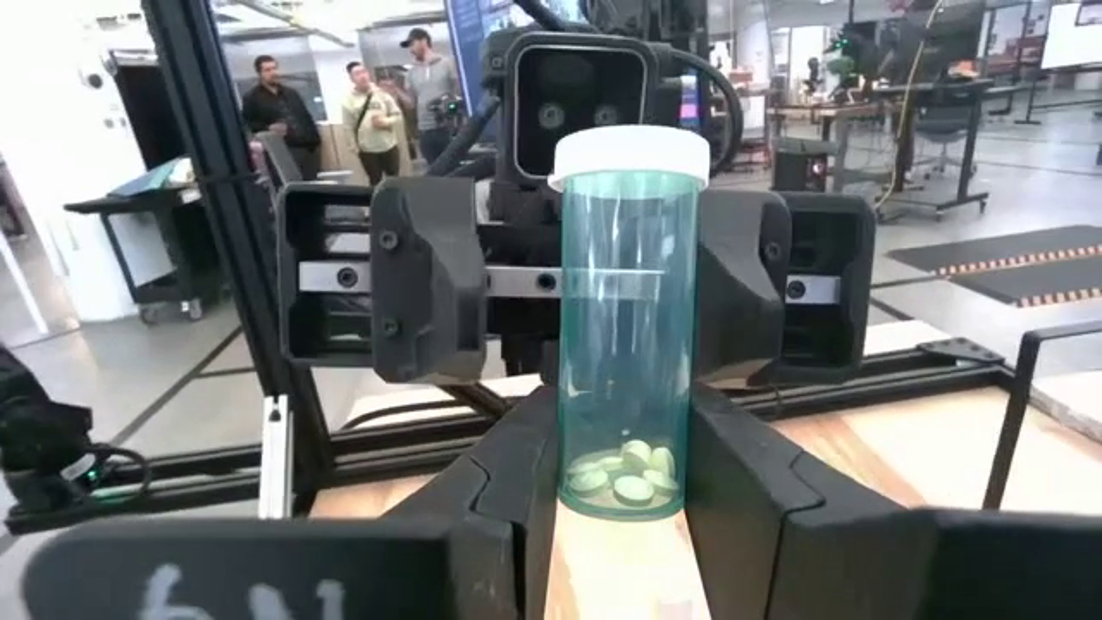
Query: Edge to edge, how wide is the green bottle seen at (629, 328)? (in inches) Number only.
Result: 0.9
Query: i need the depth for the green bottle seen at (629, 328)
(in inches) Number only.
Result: 3.5
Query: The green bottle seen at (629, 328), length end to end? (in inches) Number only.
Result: 2.5
